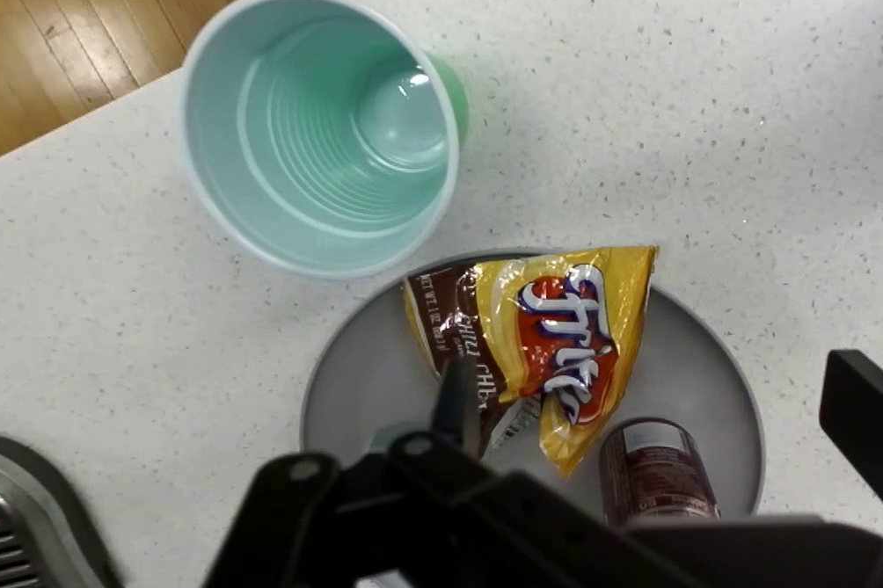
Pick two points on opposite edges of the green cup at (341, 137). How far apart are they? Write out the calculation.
True size ≈ 9.3 cm
Opposite edges: (183, 137), (463, 137)
Size in the image = 463 - 183 = 280 px
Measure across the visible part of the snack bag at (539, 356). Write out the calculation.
True size ≈ 10.1 cm
Opposite edges: (528, 257), (552, 461)
Size in the image = sqrt((552 - 528)^2 + (461 - 257)^2) = 205 px
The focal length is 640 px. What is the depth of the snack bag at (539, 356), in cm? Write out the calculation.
Depth = focal length * true size / size in the image = 640 * 10.1 / 205 = 31.5 cm
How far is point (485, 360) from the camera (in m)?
0.330
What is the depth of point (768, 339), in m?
0.344
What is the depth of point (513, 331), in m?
0.323
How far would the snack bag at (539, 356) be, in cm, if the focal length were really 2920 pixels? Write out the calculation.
Depth = focal length * true size / size in the image = 2920 * 10.1 / 205 = 143.9 cm
